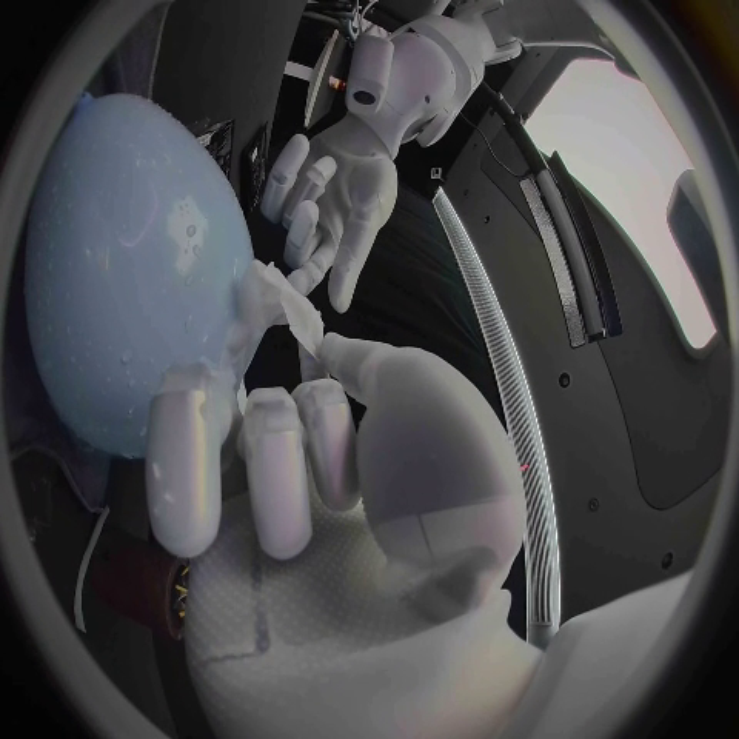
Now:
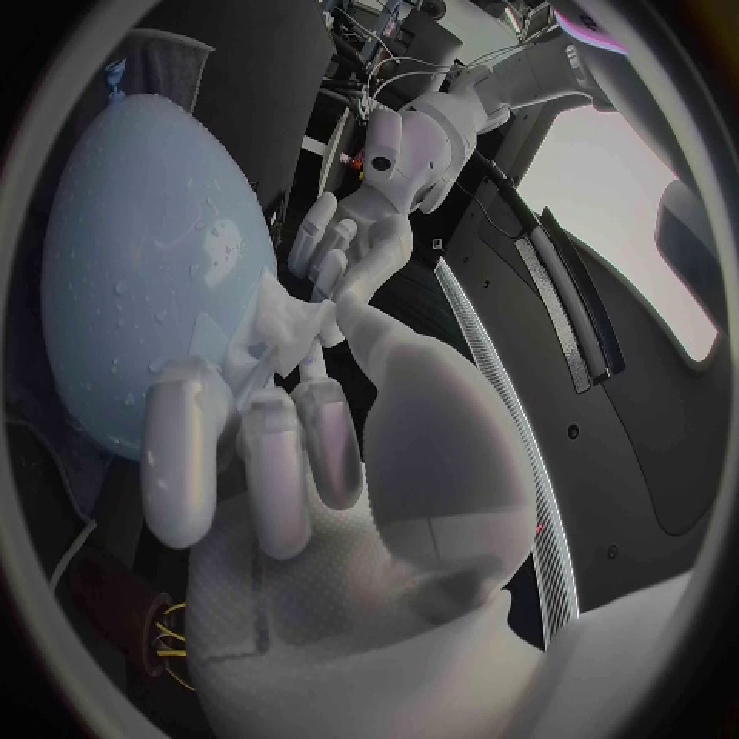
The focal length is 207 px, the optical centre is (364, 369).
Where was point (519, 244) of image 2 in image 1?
[524, 184]
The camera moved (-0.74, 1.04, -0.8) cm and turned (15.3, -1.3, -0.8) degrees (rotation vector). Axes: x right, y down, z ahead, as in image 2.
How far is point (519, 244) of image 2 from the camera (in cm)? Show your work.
Same point in image 1: (524, 184)
Lens distortion: too large to triangulate
Estimated depth ≈ 43.1 cm
